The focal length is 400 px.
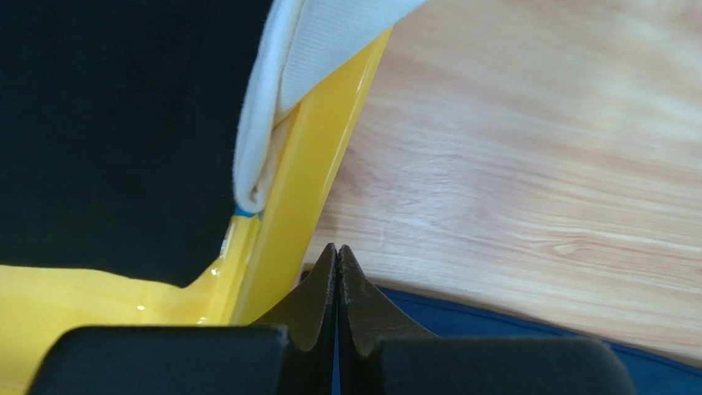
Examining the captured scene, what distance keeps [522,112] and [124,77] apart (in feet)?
0.455

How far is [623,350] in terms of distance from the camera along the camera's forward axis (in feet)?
0.633

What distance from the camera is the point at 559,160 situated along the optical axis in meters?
0.156

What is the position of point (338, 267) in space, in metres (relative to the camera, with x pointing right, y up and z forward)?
(-0.004, -0.021, 0.120)

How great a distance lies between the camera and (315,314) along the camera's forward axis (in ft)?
0.275

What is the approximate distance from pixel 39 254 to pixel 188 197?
62 millimetres

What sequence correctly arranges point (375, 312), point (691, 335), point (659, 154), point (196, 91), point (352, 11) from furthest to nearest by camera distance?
point (691, 335), point (659, 154), point (196, 91), point (352, 11), point (375, 312)

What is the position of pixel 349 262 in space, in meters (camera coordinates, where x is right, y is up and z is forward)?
(-0.001, -0.020, 0.124)

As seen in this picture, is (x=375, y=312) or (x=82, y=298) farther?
(x=82, y=298)

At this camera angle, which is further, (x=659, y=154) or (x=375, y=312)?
(x=659, y=154)

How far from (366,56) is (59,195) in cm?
11.6

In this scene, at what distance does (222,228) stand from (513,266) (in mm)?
122

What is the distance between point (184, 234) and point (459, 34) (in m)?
0.121

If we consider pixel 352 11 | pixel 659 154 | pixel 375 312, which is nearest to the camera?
pixel 375 312

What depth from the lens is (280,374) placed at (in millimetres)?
31

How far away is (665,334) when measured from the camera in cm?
19.5

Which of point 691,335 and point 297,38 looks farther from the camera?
point 691,335

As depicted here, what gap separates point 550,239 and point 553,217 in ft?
0.034

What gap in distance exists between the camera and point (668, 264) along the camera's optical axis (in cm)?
17.9

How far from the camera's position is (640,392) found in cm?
20.5

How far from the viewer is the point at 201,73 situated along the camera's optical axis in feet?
0.430

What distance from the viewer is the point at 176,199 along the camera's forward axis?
14.4 centimetres

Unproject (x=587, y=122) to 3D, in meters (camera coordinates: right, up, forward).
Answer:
(0.088, 0.028, 0.151)
